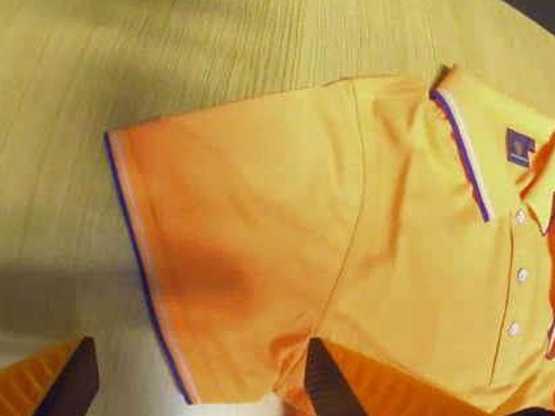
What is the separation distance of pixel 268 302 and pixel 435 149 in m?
0.156

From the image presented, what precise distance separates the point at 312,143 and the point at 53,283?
160mm

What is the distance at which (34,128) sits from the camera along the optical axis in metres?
0.178

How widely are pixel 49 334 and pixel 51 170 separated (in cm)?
9.0

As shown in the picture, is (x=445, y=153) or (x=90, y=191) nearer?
(x=90, y=191)

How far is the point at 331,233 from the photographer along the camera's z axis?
0.225 m

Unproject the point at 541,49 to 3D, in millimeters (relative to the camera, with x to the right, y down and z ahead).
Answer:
(320, -193, 386)

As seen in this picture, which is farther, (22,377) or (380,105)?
(380,105)

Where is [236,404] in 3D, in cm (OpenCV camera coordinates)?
(-1.6, 11.4, 19.2)

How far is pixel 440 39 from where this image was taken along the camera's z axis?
0.302 metres

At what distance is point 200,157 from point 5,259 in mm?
113

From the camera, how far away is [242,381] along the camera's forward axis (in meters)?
0.192

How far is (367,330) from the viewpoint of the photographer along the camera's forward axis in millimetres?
221

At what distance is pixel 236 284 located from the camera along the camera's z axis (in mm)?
200

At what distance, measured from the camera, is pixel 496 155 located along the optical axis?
28.9cm

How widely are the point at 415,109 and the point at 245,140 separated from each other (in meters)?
0.124

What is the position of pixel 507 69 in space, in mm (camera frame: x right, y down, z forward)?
(226, -139, 337)

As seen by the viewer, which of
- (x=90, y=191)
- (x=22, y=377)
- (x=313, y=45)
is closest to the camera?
(x=22, y=377)

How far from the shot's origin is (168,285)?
187mm

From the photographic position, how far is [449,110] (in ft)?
0.894

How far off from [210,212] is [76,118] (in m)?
0.087

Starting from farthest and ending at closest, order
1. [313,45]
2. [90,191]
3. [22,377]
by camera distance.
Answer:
1. [313,45]
2. [90,191]
3. [22,377]
